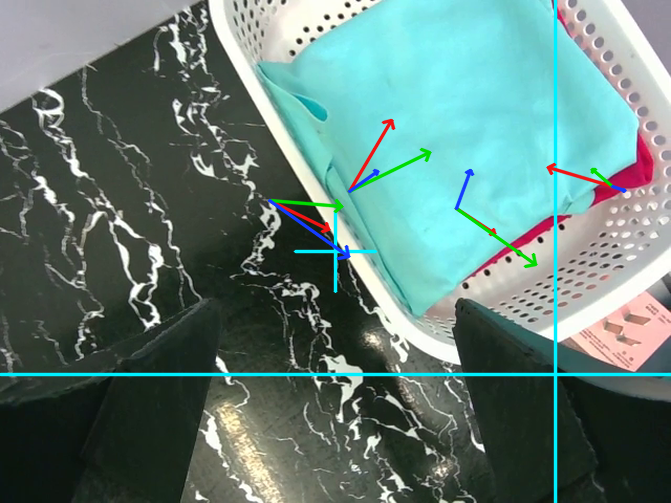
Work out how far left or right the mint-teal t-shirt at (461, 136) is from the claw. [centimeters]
Probably 9.8 centimetres to the right.

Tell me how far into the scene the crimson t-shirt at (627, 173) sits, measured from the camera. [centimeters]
Estimated at 29.9 centimetres.

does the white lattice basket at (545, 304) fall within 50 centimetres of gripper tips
Yes.

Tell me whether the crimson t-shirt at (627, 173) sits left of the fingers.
No.

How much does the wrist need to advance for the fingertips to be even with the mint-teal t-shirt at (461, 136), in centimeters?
That'd be 19.5 centimetres.

